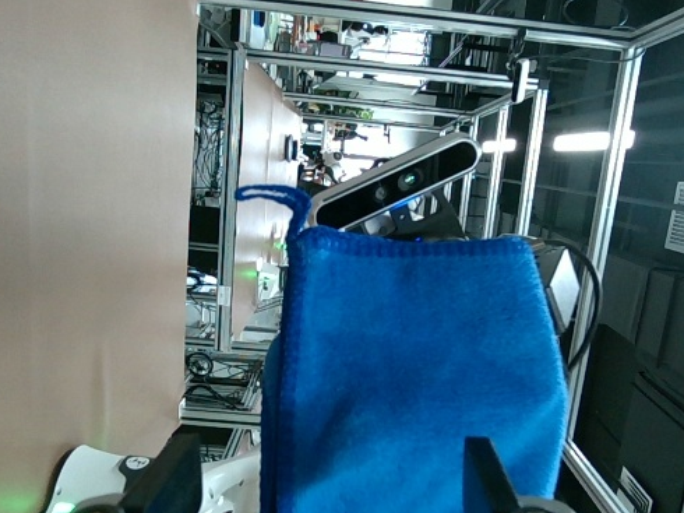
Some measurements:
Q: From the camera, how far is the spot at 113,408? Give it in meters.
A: 1.10
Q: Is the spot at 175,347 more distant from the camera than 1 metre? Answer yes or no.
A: yes
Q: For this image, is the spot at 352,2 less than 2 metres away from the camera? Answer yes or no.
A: yes
